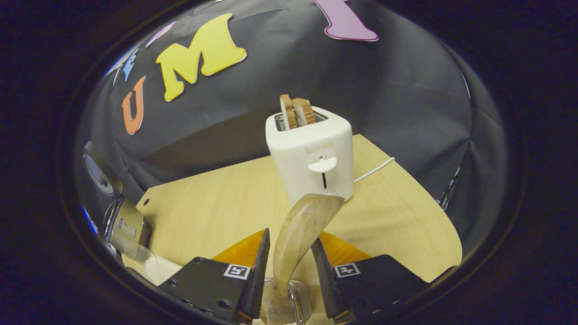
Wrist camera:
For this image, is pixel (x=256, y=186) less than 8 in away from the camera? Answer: No
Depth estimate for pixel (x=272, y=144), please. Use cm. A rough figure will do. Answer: I'd estimate 18 cm.
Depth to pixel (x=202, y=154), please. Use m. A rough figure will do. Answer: The depth is 0.46 m.
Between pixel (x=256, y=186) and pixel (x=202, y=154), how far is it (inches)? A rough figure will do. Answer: Just about 11 in.
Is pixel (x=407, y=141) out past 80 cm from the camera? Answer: No
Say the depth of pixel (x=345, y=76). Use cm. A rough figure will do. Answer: Estimated at 26 cm.
